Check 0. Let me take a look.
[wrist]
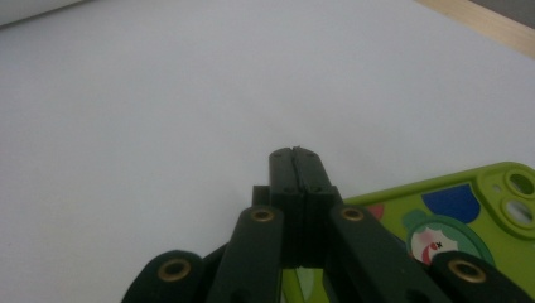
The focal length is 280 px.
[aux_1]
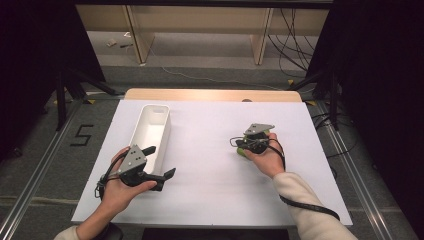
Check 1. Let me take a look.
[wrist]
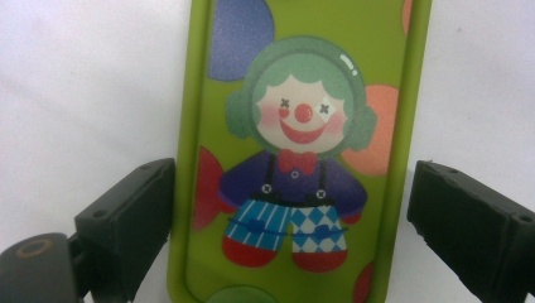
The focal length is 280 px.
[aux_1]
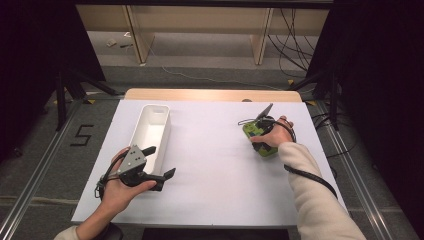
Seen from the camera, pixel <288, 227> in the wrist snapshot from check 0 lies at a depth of 7.5 cm.
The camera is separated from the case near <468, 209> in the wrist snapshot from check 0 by 14.2 cm.
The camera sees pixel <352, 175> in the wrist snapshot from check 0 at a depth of 16.2 cm.
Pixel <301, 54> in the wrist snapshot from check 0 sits 21.7 cm from the camera.
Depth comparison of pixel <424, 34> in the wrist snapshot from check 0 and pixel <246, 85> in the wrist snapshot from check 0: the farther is pixel <424, 34> in the wrist snapshot from check 0.
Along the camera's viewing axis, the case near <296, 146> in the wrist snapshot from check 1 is 9.2 cm out.
